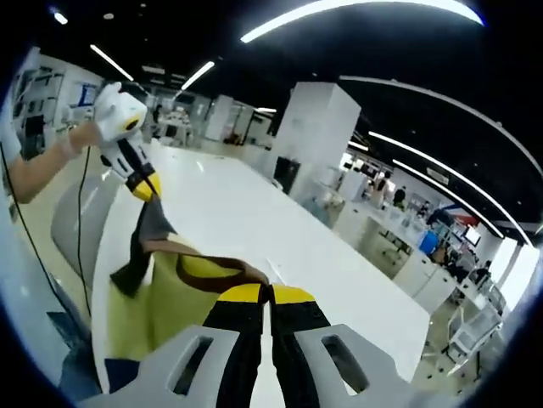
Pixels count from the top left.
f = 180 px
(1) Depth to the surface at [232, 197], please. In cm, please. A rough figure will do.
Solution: 106 centimetres
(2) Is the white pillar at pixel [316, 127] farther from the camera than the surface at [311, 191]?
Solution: no
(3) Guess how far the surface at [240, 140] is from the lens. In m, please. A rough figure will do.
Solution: 7.16 metres
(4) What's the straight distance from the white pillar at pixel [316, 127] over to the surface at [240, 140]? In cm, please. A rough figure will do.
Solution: 500 centimetres
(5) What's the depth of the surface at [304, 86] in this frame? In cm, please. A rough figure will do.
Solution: 299 centimetres
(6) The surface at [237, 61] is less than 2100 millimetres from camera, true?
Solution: no
